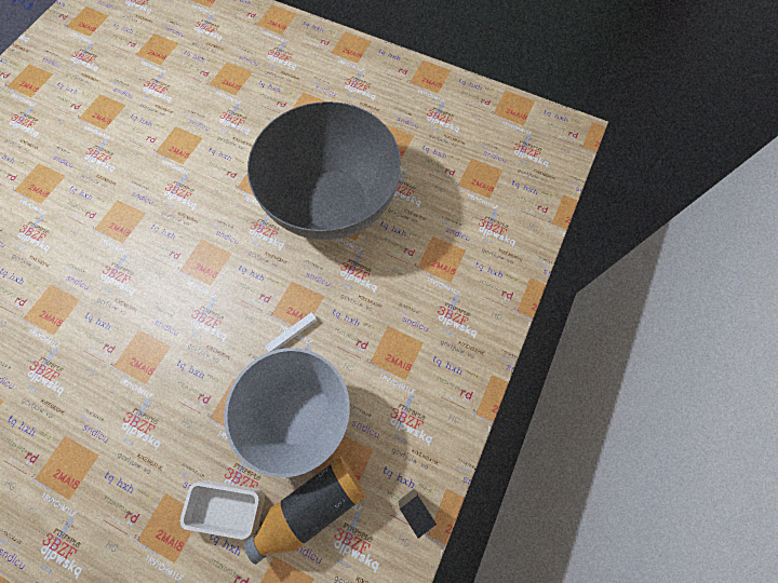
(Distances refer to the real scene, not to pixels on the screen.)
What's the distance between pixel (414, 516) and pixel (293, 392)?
About 245 mm.
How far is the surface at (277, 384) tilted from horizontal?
About 65 deg.
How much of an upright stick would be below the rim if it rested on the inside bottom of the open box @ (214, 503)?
About 27 mm.
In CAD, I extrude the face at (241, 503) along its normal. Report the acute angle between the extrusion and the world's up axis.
About 0 deg.
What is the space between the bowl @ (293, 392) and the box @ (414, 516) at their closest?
About 106 mm.
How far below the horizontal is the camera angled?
About 71 deg.
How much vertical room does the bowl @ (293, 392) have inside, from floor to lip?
About 83 mm.
